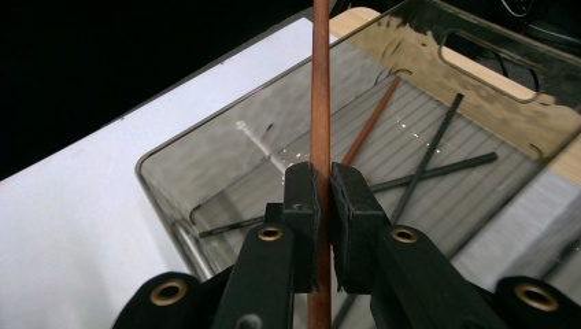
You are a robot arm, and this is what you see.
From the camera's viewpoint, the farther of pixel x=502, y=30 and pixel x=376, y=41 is pixel x=376, y=41.
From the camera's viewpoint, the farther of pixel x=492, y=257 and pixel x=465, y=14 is pixel x=465, y=14.
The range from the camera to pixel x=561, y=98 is twenty centimetres.
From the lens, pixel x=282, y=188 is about twenty-five centimetres away.
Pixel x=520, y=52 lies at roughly twenty-one centimetres from the camera.
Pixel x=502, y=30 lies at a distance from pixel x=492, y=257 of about sixteen centimetres.
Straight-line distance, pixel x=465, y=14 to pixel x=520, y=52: five centimetres.
